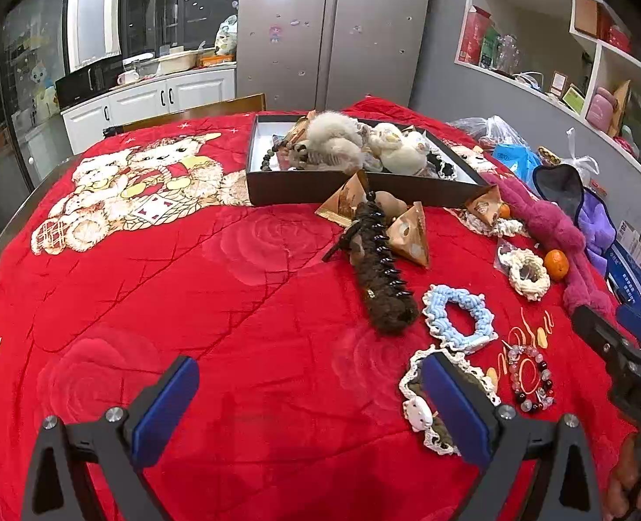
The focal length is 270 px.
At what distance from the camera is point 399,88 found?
1148mm

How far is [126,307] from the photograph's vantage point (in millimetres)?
169

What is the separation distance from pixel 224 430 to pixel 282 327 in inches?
3.08

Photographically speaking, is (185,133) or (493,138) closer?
(185,133)

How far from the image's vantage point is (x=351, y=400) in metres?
0.144

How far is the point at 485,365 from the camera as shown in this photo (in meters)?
0.165

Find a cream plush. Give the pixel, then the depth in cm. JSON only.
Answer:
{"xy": [400, 148], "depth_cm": 28.0}

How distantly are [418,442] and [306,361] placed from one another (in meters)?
0.089

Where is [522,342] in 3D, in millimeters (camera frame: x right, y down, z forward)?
(180, 68, 180)

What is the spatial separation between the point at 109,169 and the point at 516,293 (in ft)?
1.899

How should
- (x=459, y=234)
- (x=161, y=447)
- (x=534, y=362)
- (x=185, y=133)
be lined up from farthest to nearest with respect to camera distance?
(x=185, y=133) → (x=459, y=234) → (x=534, y=362) → (x=161, y=447)

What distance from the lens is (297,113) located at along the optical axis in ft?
1.670

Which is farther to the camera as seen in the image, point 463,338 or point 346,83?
point 346,83

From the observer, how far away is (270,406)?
0.137 meters

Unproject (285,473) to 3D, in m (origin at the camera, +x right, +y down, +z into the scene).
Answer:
(-0.018, 0.114, 0.111)

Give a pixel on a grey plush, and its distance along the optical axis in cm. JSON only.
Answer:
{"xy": [336, 142], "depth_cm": 24.7}

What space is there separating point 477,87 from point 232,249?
1.168 m

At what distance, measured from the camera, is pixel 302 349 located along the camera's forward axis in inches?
6.52

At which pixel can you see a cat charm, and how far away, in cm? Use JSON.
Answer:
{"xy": [419, 411], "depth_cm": 13.1}

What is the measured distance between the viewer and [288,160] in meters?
0.315
